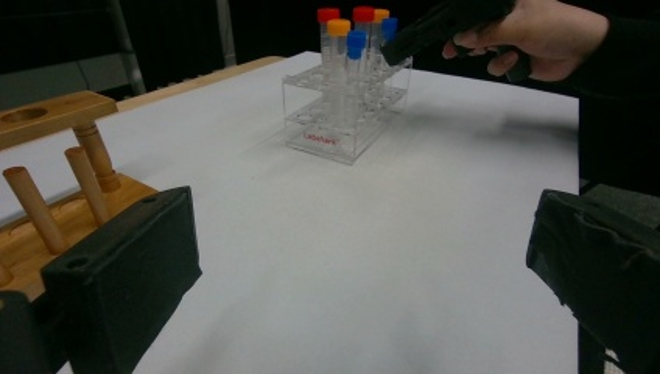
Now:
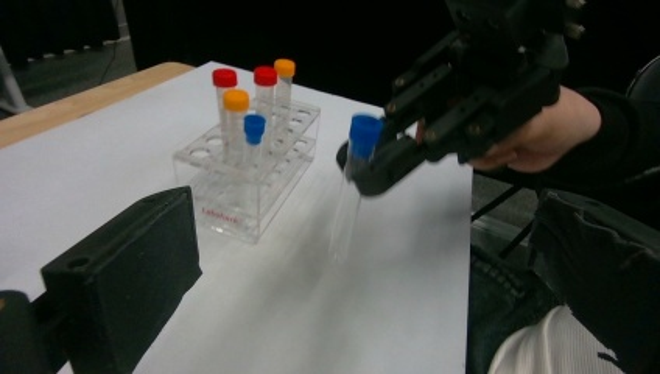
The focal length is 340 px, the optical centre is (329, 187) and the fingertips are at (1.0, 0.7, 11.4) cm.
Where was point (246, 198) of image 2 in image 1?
[345, 116]
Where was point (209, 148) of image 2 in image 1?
[313, 79]
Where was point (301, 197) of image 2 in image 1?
[393, 137]
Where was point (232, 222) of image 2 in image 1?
[330, 143]
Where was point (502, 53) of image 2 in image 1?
out of view
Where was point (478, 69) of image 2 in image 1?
out of view
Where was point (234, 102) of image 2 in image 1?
[337, 26]
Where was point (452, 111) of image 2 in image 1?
out of view
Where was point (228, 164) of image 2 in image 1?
[329, 80]
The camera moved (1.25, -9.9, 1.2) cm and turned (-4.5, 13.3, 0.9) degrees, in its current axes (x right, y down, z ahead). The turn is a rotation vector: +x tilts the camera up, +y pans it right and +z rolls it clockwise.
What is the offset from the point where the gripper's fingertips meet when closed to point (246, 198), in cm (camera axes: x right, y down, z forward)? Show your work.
In image 1: (345, 116)
Lens distortion: small
Corrected for the turn = (345, 116) rotated by (4.5, -13.3, -0.9) degrees = (263, 86)
Parallax in y = 86 - 198 = -112 px
Pixels from centre = 86 - 187 = -101 px
Depth = (focal length * move down - pixels from centre * move ahead) / parallax = (340 * (-9.9) - (-101) * 1.2) / (-112) = (-3366 - (-121.2)) / (-112) = -3244.8 / (-112) = 29.0 cm
Right of the camera = (x - centre x) * depth / focal length = (246 - 329) * 29.0 / 340 = -7.1 cm
Down from the camera = (y - centre y) * depth / focal length = (198 - 187) * 29.0 / 340 = 0.9 cm
From the fingertips = (right, down, depth) - fingertips = (-7.1, 0.9, 29.0) - (1.0, 0.7, 11.4) = (-8.1, 0.2, 17.6) cm
If I closed now, would that point be between the fingertips? no
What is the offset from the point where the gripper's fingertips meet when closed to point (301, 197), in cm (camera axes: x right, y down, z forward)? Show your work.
In image 1: (393, 137)
Lens distortion: small
Corrected for the turn = (393, 137) rotated by (4.5, -13.3, -0.9) degrees = (313, 110)
Parallax in y = 110 - 197 = -87 px
Pixels from centre = 110 - 187 = -77 px
Depth = (focal length * move down - pixels from centre * move ahead) / parallax = (340 * (-9.9) - (-77) * 1.2) / (-87) = (-3366 - (-92.4)) / (-87) = -3273.6 / (-87) = 37.6 cm
Right of the camera = (x - centre x) * depth / focal length = (301 - 329) * 37.6 / 340 = -3.1 cm
Down from the camera = (y - centre y) * depth / focal length = (197 - 187) * 37.6 / 340 = 1.1 cm
From the fingertips = (right, down, depth) - fingertips = (-3.1, 1.1, 37.6) - (1.0, 0.7, 11.4) = (-4.1, 0.4, 26.2) cm
If I closed now, would that point be between the fingertips? no
